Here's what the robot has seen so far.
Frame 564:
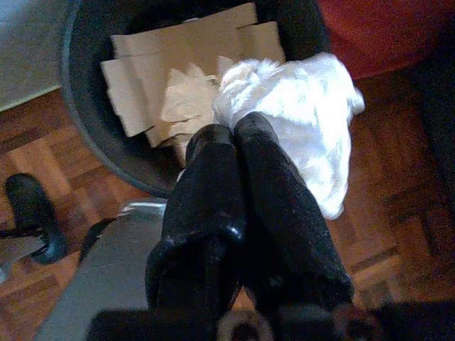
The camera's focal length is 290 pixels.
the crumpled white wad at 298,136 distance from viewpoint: 113 millimetres
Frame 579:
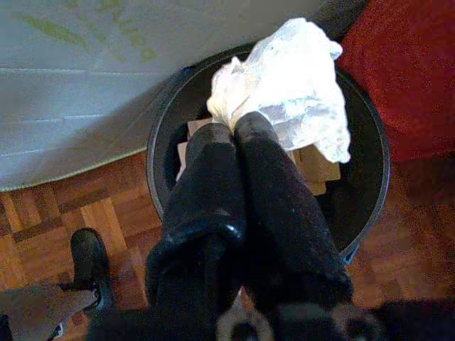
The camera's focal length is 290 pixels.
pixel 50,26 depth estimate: 197 millimetres
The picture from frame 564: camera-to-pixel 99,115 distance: 326 millimetres
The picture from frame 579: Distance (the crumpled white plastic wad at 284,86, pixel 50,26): 182 millimetres
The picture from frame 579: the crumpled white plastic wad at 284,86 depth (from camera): 108 millimetres
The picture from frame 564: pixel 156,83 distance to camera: 420 millimetres
